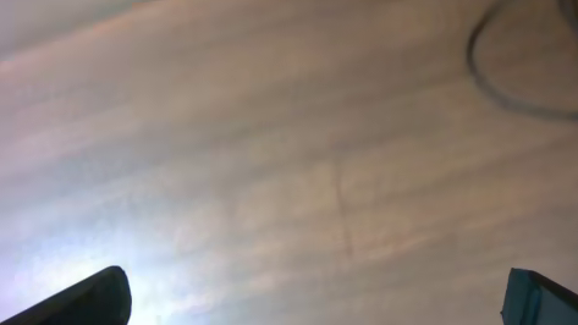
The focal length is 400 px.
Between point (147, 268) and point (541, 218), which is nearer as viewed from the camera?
point (541, 218)

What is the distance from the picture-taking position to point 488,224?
12.54 inches

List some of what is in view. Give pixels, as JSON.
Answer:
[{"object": "cables", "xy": [472, 51]}]

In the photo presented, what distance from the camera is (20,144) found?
0.493 metres

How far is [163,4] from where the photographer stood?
1.685 ft

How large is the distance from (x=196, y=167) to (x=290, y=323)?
0.178 meters

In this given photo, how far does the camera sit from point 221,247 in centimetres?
37.8

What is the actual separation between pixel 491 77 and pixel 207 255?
0.317 metres

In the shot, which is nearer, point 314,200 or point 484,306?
point 484,306

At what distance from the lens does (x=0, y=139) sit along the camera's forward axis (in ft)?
1.656

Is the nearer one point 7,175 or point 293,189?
point 293,189

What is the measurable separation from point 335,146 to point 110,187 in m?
0.242

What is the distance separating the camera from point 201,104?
0.442m

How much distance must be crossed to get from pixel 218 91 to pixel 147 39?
0.134 meters

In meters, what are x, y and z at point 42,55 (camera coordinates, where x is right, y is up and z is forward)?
(-0.322, 0.141, 0.540)

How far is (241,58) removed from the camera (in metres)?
0.448

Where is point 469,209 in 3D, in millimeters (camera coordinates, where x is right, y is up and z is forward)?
(154, -40, 327)

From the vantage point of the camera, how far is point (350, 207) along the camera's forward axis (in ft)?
1.169
